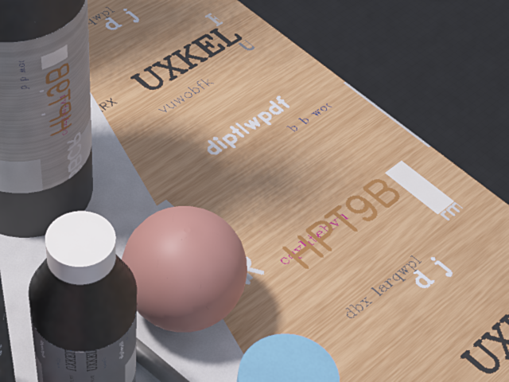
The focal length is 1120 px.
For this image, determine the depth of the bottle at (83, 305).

48.8 cm

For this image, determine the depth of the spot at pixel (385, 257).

65.4 cm

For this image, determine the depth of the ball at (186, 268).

55.9 cm

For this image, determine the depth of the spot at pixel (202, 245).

56.3 cm

